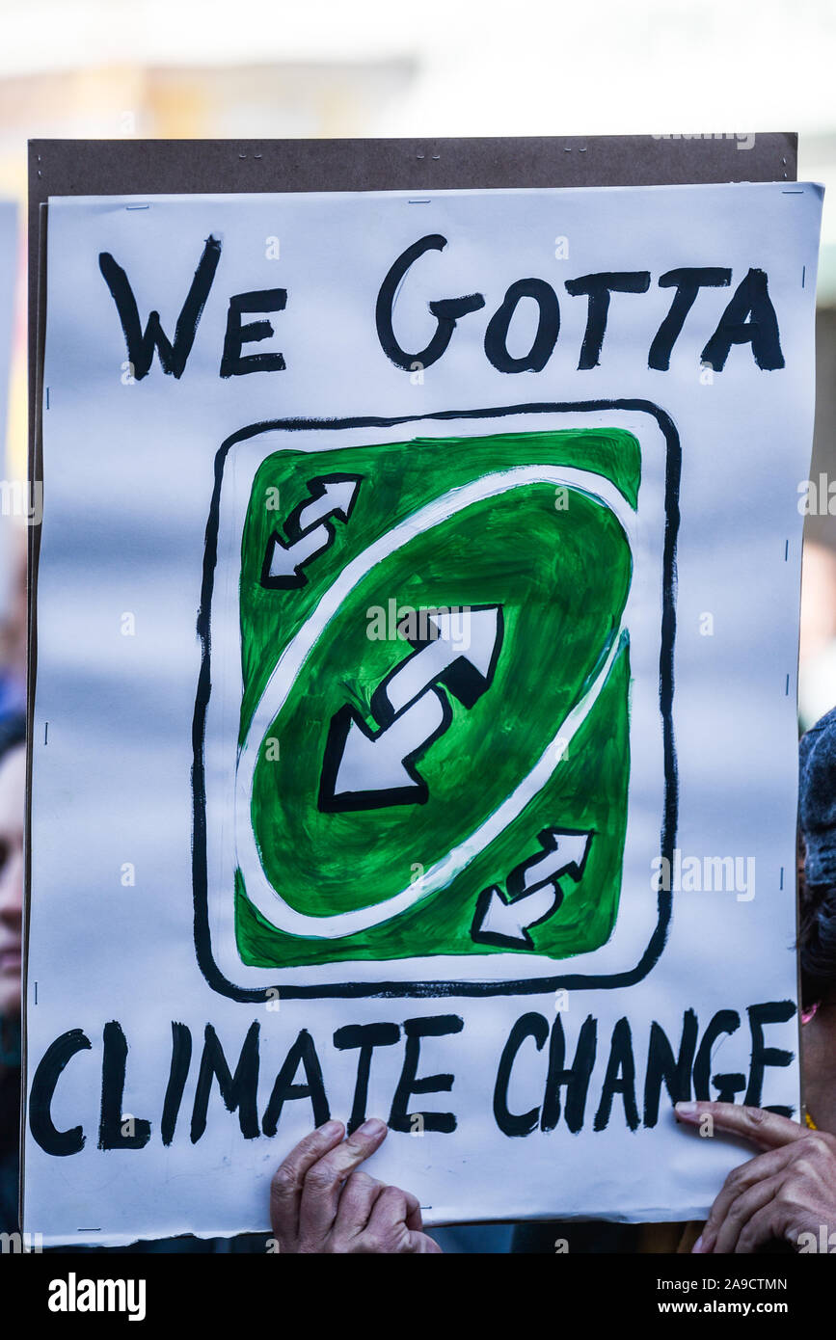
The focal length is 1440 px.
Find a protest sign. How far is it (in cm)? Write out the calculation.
Position in the image: (412, 697)
Opposite edges: (258, 1227), (484, 191)
Apparent size = sqrt((484 - 258)^2 + (1227 - 191)^2) = 1060 px
Actual size ≈ 62.0 cm
Distance from the camera = focal length * actual size / apparent size = 1440 * 62.0 / 1060 = 84.2 cm
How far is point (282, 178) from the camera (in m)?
0.844
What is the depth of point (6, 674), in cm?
95.1
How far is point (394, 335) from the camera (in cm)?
83.9
